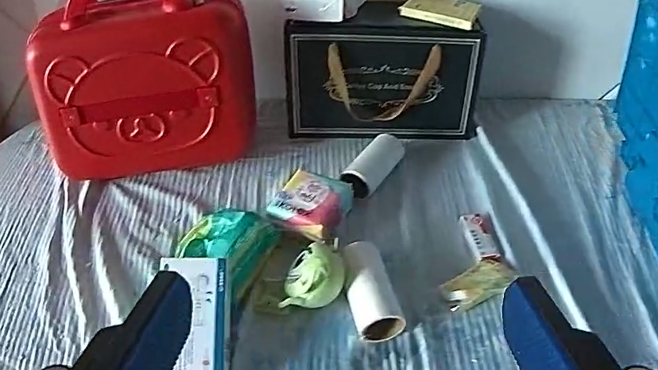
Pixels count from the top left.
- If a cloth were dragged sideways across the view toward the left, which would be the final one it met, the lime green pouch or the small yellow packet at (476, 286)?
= the lime green pouch
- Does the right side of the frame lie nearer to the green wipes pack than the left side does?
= no
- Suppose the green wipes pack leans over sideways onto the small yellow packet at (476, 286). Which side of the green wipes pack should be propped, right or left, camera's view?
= right
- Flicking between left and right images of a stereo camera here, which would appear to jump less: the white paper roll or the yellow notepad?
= the yellow notepad
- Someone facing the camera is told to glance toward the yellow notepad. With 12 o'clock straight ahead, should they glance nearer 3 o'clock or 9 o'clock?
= 9 o'clock
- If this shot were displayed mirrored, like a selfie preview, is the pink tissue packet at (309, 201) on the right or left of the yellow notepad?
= right
